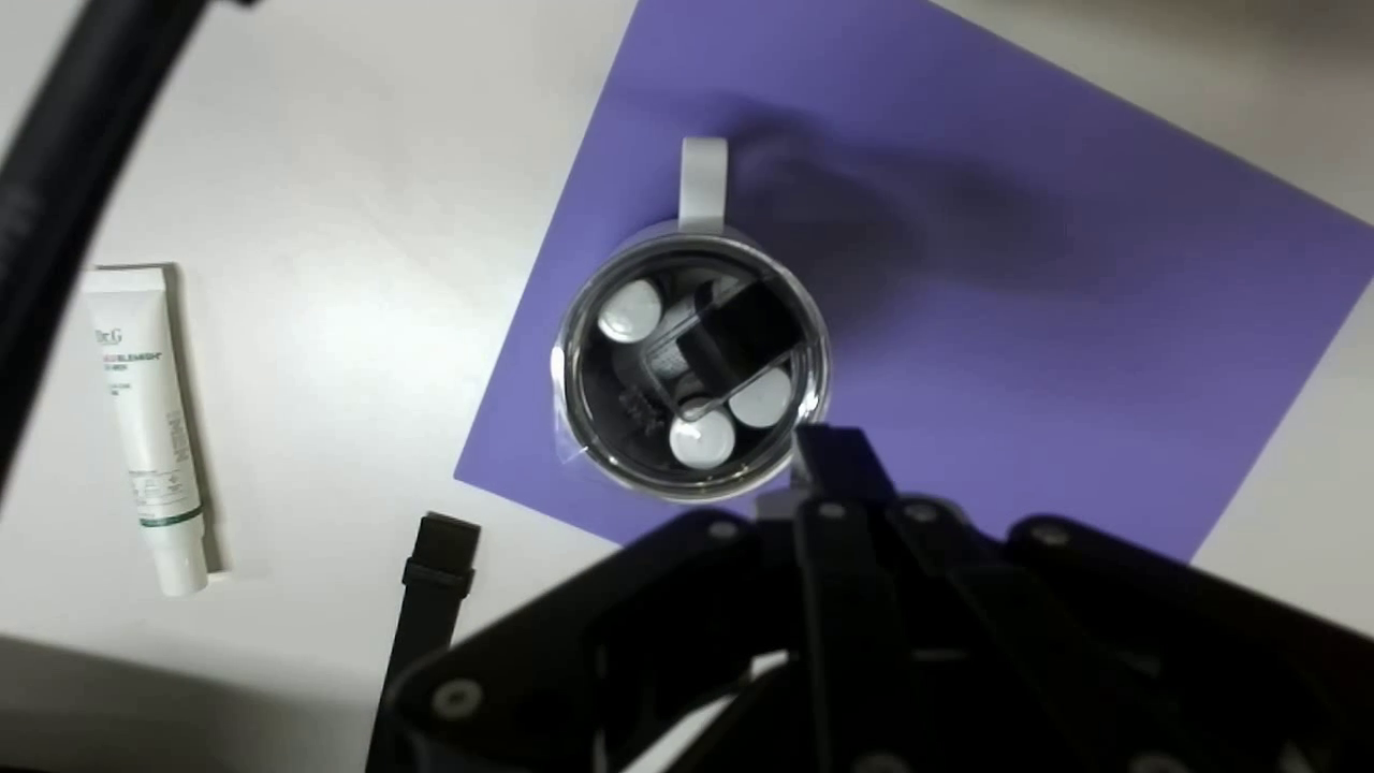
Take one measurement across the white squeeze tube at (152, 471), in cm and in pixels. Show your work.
Actual size ≈ 14.2 cm
Opposite edges: (121, 270), (172, 595)
Size in pixels = √((172 − 121)² + (595 − 270)²) = 329 px
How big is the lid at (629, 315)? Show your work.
Actual size ≈ 2.1 cm
Opposite edges: (608, 337), (656, 289)
Size in pixels = √((656 − 608)² + (337 − 289)²) = 68 px
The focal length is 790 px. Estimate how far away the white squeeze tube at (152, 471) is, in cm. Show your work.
Depth = focal length × actual size / size in pixels = 790 × 14.2 / 329 = 34.1 cm
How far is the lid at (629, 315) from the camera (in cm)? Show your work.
Depth = focal length × actual size / size in pixels = 790 × 2.1 / 68 = 24.4 cm
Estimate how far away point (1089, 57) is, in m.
0.312
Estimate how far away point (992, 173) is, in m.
0.323
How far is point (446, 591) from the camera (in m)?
0.368
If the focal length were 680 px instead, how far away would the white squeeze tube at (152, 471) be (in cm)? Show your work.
Depth = focal length × actual size / size in pixels = 680 × 14.2 / 329 = 29.3 cm
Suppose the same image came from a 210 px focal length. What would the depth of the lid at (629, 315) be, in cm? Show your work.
Depth = focal length × actual size / size in pixels = 210 × 2.1 / 68 = 6.5 cm
